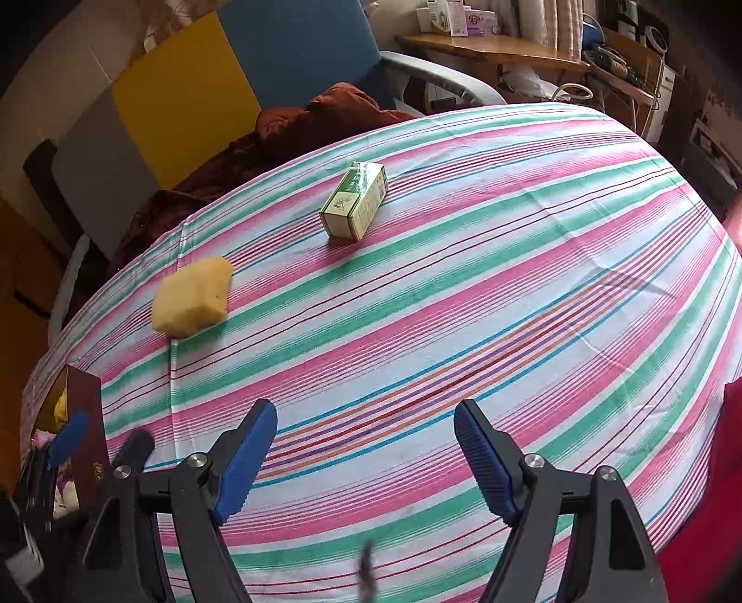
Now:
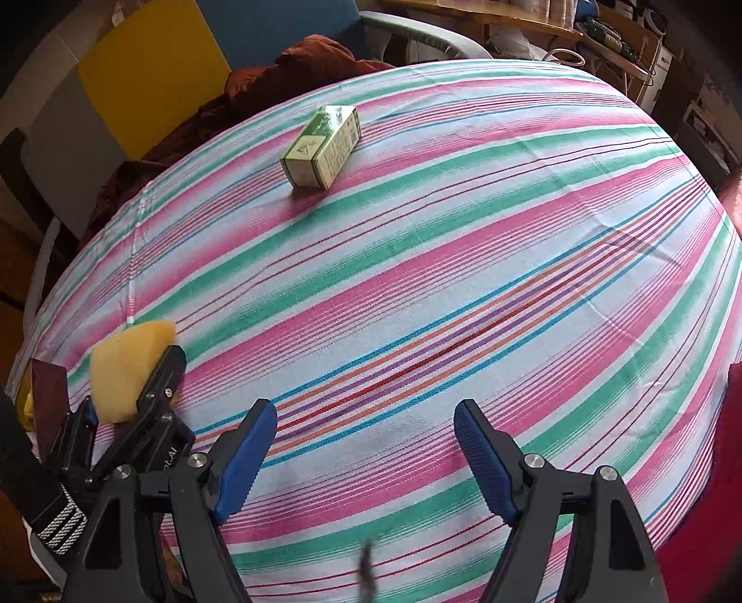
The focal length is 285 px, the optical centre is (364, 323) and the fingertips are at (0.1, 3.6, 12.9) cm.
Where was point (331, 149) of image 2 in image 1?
[363, 206]
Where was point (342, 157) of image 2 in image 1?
[372, 211]
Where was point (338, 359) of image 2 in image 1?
[369, 387]
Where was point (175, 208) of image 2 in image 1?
[219, 244]
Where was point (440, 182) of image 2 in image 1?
[457, 236]
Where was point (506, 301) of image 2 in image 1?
[509, 340]
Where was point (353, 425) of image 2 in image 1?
[378, 441]
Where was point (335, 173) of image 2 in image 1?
[366, 226]
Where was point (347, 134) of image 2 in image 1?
[376, 191]
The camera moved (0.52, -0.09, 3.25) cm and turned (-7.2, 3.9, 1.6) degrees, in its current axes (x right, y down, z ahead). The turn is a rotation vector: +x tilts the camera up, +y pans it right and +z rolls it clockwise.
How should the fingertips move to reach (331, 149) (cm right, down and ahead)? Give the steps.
In image 1: (363, 206)
Lens distortion: too large to triangulate
Depth by eye ≈ 17.1 cm
Right of the camera ≈ -2.3 cm
Down from the camera ≈ -12.1 cm
From the fingertips = (right, down, depth) - fingertips = (-2.3, -12.1, 17.1) - (0.1, 3.6, 12.9) = (-2.4, -15.7, 4.2) cm
Would closing now pinch that exact spot? no
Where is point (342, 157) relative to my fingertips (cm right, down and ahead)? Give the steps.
In image 1: (372, 211)
Lens distortion: too large to triangulate
Depth by eye ≈ 18.6 cm
Right of the camera ≈ -1.7 cm
Down from the camera ≈ -12.4 cm
From the fingertips = (right, down, depth) - fingertips = (-1.7, -12.4, 18.6) - (0.1, 3.6, 12.9) = (-1.8, -16.0, 5.7) cm
Would closing now pinch that exact spot? no
